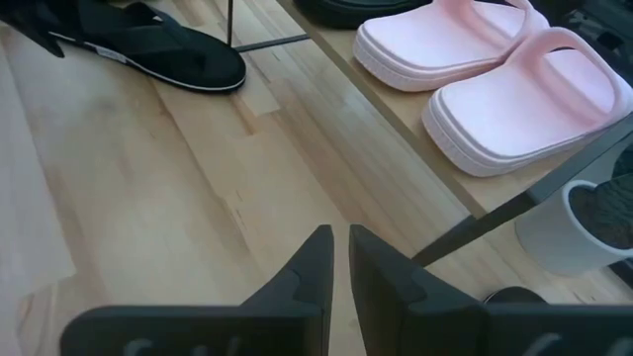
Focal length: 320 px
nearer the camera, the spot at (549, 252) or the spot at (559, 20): The spot at (549, 252)
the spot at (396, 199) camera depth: 0.401 metres
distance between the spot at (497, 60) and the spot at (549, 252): 0.239 metres
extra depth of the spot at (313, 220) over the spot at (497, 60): 0.063 metres
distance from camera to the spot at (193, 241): 0.317 metres
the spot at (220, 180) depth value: 0.361 metres
